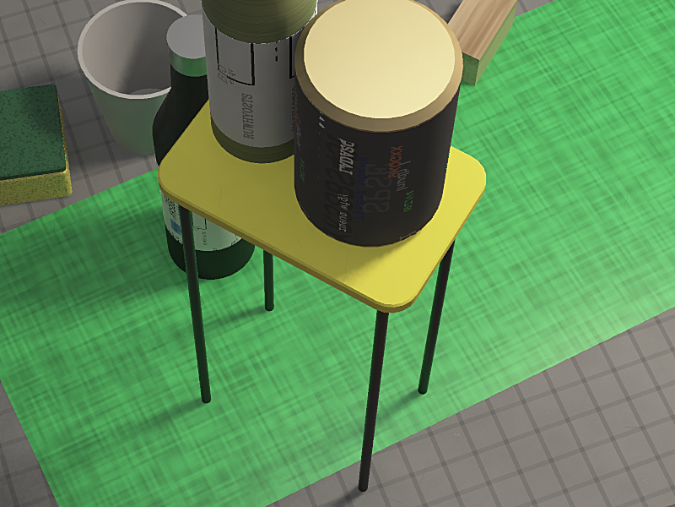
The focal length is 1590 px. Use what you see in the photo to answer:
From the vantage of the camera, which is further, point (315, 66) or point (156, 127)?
point (156, 127)

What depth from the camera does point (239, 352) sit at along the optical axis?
3.427 feet

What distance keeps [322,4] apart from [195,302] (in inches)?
14.18

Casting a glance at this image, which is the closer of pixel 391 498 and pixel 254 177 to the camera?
pixel 254 177

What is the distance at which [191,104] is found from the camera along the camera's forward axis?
2.996 feet

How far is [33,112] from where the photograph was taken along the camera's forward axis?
42.71 inches

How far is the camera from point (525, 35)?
1174 mm

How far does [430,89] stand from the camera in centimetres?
68.6

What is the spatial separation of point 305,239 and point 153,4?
35.4 centimetres

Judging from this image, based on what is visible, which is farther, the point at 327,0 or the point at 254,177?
the point at 327,0

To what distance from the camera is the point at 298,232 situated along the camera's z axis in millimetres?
777

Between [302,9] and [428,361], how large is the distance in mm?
344

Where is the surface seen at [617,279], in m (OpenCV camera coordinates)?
(0.189, 0.017, 1.078)

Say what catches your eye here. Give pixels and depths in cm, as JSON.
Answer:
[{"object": "can", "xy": [374, 118], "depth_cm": 67.9}, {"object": "block", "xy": [481, 33], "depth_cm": 113.5}]

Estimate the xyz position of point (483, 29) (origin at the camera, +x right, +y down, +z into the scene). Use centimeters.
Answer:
(10.4, -15.9, 113.6)

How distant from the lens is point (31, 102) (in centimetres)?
108.9

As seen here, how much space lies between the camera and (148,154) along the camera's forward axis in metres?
1.11

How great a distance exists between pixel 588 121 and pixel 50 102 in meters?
0.38
